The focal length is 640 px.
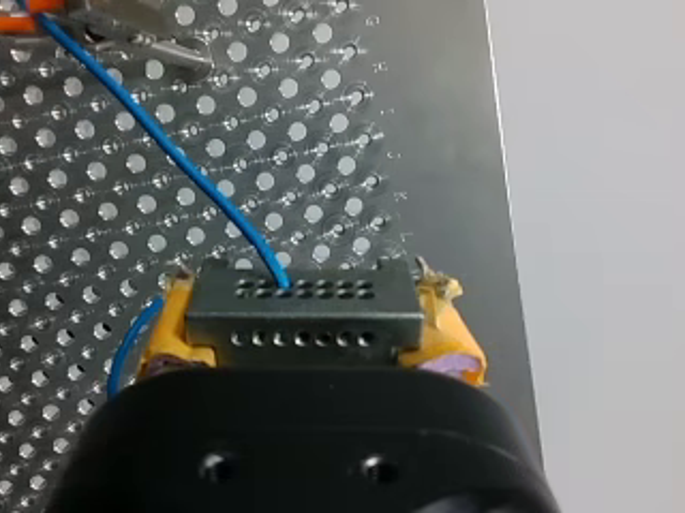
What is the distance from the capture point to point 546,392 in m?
0.346

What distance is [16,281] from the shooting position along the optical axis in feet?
1.058

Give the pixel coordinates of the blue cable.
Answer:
(174, 150)

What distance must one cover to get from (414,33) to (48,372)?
25.4 cm

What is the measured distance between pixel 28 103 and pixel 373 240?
0.589 ft

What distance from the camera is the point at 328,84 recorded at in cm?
30.0

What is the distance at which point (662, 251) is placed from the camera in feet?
1.082

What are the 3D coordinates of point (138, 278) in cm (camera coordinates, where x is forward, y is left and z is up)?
(32.2, 10.5, -1.1)

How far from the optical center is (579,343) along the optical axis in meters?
0.340

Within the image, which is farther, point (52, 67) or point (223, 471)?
point (52, 67)

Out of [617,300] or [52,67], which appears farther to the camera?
[617,300]

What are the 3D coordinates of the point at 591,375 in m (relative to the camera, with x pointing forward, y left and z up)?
(0.344, -0.130, -0.062)

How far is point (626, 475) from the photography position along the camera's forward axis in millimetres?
358

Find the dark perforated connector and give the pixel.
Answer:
[300,306]

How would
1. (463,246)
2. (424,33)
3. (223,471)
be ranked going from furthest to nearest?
(463,246), (424,33), (223,471)

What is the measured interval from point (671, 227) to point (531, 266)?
0.068m

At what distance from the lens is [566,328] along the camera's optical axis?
0.338m

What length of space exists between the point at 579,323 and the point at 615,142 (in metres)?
0.092

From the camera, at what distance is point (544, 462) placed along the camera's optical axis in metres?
0.355
